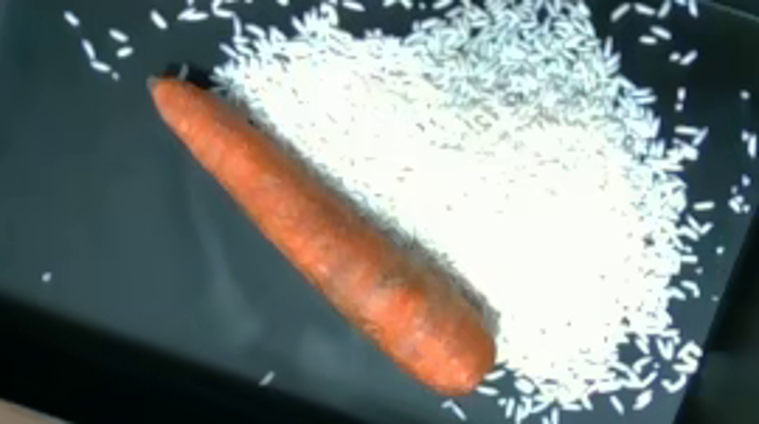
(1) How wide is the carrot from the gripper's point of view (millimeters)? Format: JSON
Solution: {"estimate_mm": 25}
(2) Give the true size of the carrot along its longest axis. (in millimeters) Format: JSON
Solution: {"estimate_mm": 133}
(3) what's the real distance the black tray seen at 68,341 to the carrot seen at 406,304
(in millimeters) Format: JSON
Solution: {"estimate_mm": 119}
